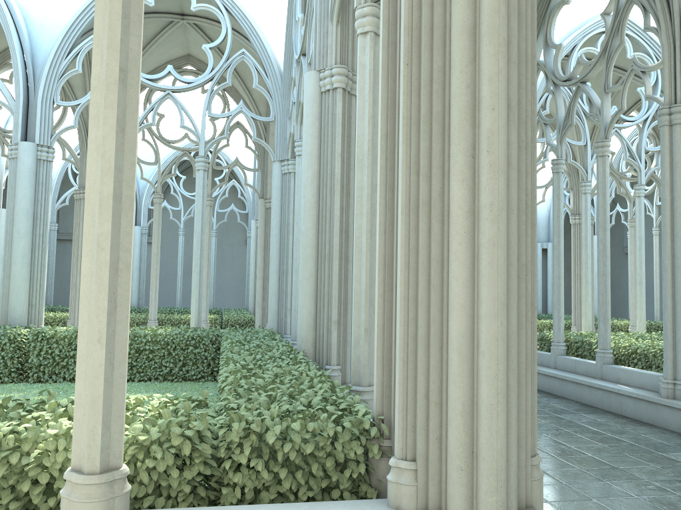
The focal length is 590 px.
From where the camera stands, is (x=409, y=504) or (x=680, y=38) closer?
(x=409, y=504)

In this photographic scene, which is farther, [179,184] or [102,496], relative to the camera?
[179,184]

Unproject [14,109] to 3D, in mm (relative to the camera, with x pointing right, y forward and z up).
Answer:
(-5707, 10318, 2542)

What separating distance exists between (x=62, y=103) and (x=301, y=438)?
9.54 meters

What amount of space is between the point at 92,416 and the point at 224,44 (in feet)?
43.2

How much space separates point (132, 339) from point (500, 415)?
8235mm

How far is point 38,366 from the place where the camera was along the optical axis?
926 cm

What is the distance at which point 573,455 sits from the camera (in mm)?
5913

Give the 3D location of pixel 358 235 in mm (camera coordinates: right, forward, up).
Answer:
(155, 4991, 166)

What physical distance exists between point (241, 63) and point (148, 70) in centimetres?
256

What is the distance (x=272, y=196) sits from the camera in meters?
11.2

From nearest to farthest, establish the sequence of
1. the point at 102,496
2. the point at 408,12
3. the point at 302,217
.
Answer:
1. the point at 102,496
2. the point at 408,12
3. the point at 302,217

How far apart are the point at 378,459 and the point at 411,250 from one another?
1.14 meters

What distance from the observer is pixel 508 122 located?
271 centimetres

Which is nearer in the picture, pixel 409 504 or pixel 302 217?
pixel 409 504

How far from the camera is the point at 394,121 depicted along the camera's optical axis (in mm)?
3223

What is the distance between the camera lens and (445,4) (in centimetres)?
280

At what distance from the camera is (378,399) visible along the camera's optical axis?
3.14m

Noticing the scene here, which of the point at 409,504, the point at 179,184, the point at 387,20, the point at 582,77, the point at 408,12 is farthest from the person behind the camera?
the point at 179,184

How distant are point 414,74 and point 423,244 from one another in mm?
822

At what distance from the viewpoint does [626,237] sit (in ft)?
89.6

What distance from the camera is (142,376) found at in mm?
9509

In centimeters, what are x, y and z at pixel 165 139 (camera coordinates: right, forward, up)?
(-457, 1538, 301)
